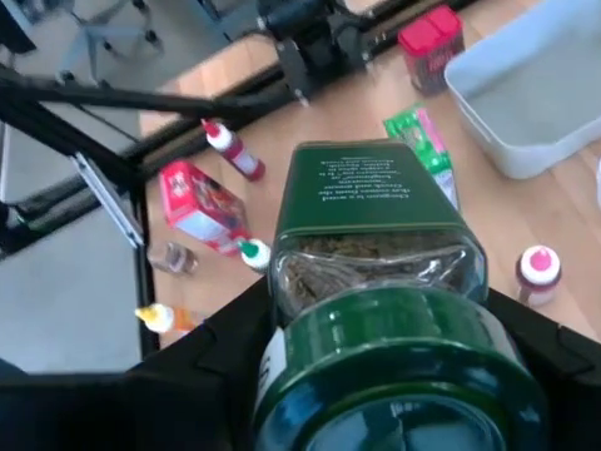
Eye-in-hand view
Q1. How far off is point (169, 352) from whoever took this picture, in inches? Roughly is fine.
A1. 3 in.

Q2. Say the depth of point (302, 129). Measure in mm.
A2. 585 mm.

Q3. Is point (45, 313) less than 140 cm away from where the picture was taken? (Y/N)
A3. N.

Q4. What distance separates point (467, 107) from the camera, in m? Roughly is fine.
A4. 0.40 m.

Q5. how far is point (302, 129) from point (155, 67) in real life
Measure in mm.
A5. 2052 mm.

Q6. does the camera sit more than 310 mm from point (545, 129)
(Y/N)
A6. Y.

